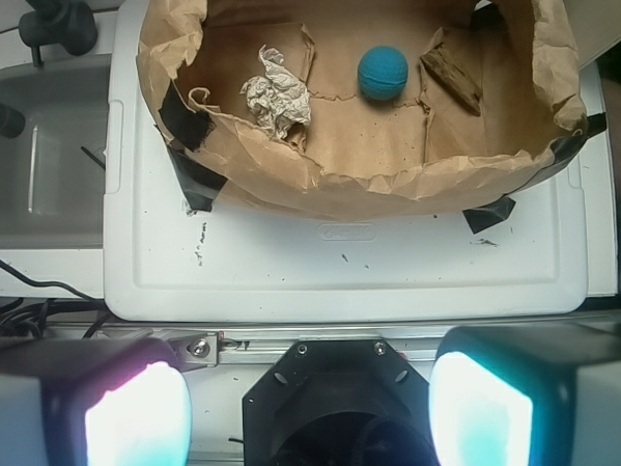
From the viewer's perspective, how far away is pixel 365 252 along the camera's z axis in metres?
0.277

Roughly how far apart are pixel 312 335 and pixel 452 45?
26.6cm

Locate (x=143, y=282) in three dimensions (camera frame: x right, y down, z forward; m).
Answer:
(-0.137, 0.041, 0.272)

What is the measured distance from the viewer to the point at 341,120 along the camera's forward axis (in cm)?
28.2

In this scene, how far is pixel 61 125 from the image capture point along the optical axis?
11.62 inches

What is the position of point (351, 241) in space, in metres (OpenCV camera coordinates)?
(0.033, 0.007, 0.278)

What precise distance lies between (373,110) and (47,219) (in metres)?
0.302

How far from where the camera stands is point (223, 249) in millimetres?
275

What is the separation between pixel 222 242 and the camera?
276 mm

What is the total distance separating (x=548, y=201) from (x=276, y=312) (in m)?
0.246

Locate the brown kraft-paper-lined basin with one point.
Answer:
(395, 181)

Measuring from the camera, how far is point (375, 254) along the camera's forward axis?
0.277 m

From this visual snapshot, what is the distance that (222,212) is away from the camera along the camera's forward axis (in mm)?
277

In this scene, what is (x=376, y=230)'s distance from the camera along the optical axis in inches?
10.97

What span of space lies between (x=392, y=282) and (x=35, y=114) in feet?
1.178

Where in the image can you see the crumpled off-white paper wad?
(278, 93)
